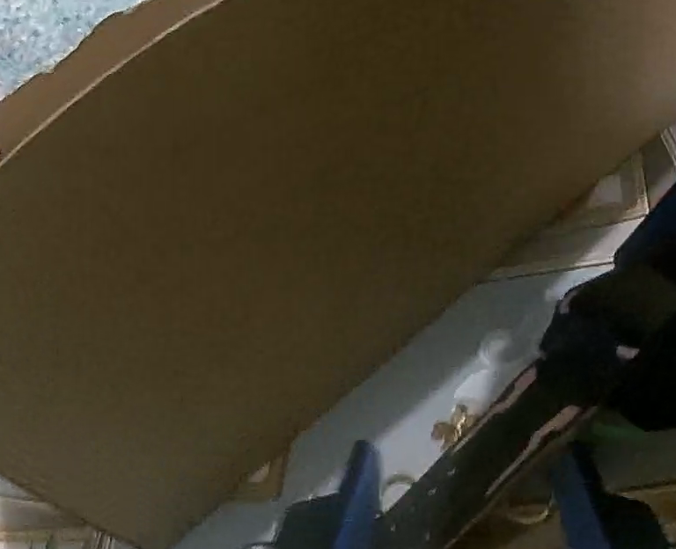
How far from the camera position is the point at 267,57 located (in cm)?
9.3

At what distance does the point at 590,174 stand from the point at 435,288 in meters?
0.066

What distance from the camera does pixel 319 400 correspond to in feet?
0.476

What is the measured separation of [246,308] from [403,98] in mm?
56

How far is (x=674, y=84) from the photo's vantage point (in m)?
0.159

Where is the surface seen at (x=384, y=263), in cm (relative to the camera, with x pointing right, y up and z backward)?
(1.1, 0.3, -13.3)

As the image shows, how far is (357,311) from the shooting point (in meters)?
0.136

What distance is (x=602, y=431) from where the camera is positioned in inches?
4.32

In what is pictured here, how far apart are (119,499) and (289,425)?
0.051 meters

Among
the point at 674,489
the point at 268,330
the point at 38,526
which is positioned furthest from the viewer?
the point at 38,526

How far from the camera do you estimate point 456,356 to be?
0.144m

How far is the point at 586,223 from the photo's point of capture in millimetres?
156

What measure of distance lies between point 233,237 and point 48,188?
0.039 m

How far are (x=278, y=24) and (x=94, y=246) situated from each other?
0.169ft

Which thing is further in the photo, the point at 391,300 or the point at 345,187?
the point at 391,300

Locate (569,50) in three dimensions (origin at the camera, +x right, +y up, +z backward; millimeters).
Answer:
(58, 62, -127)

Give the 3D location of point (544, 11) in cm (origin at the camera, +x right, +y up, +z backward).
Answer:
(4.7, 6.7, -11.6)

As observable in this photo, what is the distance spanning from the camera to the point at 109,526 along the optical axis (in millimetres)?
126

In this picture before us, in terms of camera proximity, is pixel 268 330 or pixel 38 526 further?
pixel 38 526

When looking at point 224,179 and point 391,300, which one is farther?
point 391,300

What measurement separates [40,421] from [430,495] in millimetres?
86

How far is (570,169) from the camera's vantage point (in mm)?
152

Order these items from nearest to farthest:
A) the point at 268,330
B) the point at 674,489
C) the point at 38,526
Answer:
the point at 674,489
the point at 268,330
the point at 38,526
